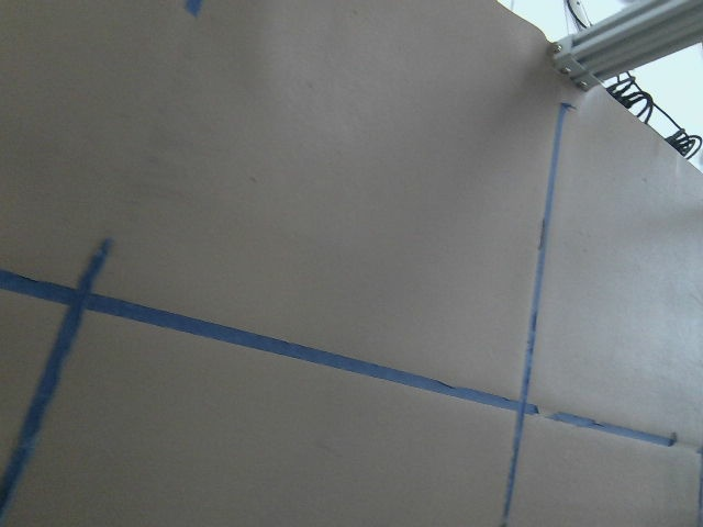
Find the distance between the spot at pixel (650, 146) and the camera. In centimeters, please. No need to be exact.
roughly 68 centimeters

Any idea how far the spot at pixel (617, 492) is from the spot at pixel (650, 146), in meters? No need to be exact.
roughly 0.44 meters

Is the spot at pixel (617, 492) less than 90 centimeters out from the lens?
yep

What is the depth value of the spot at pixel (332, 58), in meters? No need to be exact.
roughly 0.41 meters

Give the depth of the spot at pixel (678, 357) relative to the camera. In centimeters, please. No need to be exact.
roughly 67 centimeters

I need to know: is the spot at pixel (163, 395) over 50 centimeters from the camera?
nope

